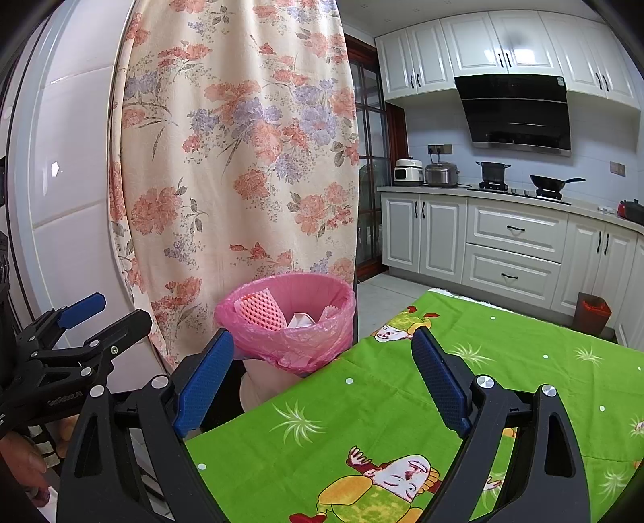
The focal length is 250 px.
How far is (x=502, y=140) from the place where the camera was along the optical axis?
140.6 centimetres

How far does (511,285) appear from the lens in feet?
4.331

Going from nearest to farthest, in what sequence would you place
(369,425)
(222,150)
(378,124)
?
(369,425) → (222,150) → (378,124)

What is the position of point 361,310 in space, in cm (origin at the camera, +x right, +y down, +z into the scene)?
(26.8, 31.2, 171.5)

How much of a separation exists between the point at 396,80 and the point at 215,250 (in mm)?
2156

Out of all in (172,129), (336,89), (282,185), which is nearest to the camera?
(172,129)

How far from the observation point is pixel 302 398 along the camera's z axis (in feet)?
0.994

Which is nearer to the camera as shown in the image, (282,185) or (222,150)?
(222,150)

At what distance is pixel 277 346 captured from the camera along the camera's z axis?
317 millimetres

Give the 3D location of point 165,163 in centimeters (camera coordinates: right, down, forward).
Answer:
(-30.8, -20.0, 38.3)

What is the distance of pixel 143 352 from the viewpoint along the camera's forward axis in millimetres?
417

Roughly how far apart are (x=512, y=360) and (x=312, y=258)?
55.2 cm

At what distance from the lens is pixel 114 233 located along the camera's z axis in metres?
0.337

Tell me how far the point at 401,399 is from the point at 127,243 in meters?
0.526

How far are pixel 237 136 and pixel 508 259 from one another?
165.8cm

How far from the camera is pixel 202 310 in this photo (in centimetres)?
48.3

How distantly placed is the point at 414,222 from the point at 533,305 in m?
1.118

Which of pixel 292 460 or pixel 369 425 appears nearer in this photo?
pixel 292 460

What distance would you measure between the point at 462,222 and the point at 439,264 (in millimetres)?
387

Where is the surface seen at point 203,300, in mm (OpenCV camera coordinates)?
(-259, 74, 489)

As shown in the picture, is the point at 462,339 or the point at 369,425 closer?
the point at 369,425

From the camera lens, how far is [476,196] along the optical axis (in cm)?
137.4

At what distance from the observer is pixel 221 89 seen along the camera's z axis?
43.2cm
